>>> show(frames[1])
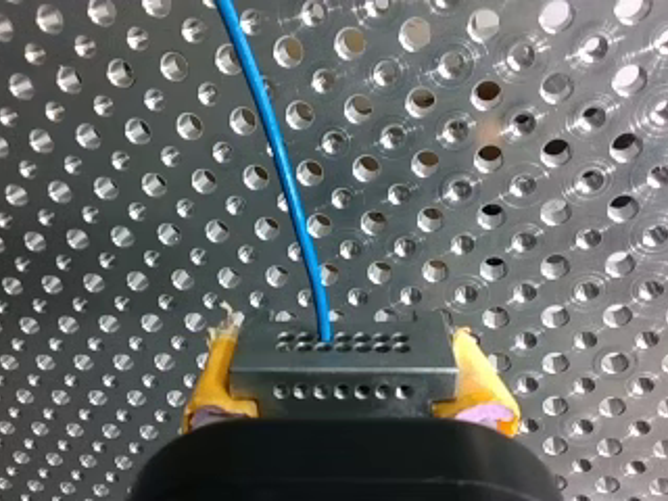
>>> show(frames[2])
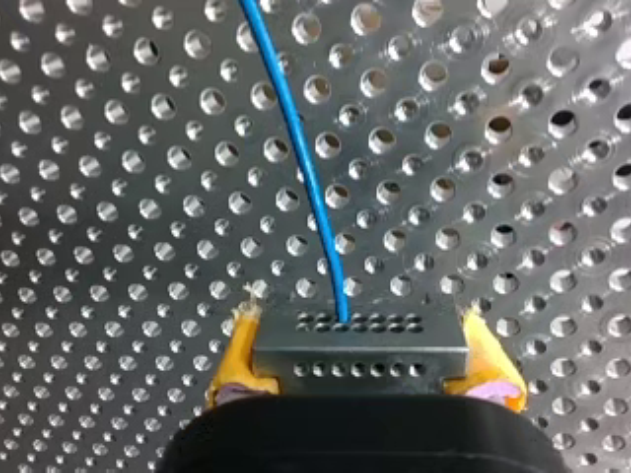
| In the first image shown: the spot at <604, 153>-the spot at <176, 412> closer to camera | The spot at <604, 153>. |
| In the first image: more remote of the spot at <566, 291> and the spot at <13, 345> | The spot at <13, 345>. |
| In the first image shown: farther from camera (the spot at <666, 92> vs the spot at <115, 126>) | The spot at <115, 126>. |
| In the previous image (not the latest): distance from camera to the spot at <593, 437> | 24.4 cm. |
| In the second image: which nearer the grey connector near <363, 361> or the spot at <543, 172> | The grey connector near <363, 361>. |
